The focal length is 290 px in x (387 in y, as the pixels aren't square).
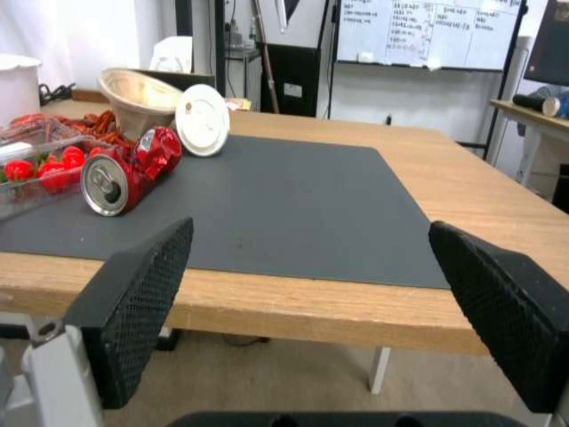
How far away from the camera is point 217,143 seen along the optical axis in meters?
0.481

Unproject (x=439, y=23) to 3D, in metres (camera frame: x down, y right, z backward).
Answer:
(-1.135, 1.218, -2.251)

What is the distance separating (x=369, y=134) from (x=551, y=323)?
0.674 m

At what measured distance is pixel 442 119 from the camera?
2.790 meters

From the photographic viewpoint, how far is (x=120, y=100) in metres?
0.425

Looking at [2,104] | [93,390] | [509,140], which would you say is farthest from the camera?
[509,140]

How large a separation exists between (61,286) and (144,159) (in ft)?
0.498

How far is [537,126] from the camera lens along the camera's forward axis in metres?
1.105

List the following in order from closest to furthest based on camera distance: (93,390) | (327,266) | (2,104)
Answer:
1. (93,390)
2. (327,266)
3. (2,104)

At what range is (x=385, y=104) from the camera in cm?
275.3

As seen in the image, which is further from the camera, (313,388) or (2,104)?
(313,388)

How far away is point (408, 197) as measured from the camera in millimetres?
412

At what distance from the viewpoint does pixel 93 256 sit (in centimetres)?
26.3

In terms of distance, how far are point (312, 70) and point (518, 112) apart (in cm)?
167.3

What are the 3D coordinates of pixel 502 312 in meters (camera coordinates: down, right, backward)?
(0.022, 0.064, -0.084)

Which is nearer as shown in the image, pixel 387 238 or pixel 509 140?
pixel 387 238

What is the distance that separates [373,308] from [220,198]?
21.8 centimetres

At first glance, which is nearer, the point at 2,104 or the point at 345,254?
the point at 345,254

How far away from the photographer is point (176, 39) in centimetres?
70.9

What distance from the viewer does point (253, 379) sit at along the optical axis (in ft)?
3.427

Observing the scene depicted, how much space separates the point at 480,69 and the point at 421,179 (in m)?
2.503

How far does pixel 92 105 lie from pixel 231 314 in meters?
0.739

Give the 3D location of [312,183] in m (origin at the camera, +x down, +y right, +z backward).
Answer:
(-0.034, 0.039, -0.429)
